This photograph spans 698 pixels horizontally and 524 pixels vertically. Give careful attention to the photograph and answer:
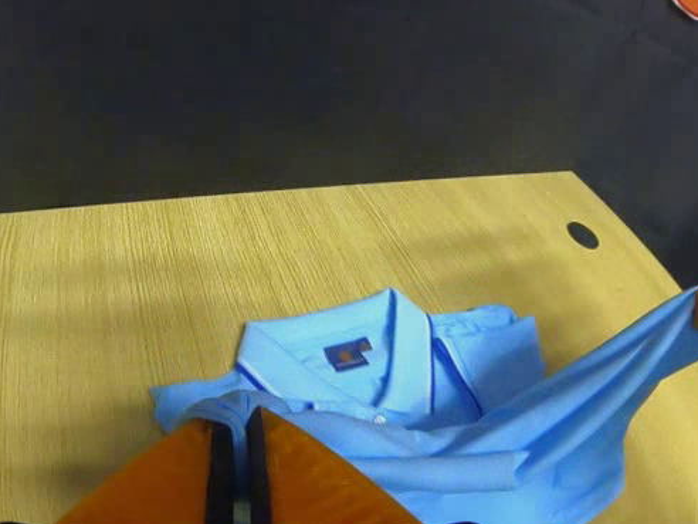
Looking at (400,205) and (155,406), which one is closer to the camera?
(155,406)

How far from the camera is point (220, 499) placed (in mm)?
91

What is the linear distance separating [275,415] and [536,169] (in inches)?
26.18

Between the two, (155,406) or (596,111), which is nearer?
(155,406)

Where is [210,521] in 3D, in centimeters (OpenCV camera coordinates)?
(-2.5, 6.5, 8.1)

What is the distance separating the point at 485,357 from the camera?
1.307 ft

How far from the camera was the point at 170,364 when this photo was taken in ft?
1.06

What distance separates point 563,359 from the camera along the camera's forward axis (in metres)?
0.43

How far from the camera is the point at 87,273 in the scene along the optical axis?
358 millimetres

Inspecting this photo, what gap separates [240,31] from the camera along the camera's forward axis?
298 millimetres

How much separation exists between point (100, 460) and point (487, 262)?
44.4 cm

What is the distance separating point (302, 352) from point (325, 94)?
0.850 ft

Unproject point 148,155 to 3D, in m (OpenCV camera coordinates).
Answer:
(-0.185, -0.113, 0.382)

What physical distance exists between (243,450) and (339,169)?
422 millimetres

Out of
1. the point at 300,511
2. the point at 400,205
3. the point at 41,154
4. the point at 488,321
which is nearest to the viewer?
the point at 300,511

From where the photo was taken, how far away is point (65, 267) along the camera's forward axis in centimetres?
35.4

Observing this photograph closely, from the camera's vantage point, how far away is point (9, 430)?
23.6cm

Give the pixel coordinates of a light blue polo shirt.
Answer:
(453,421)
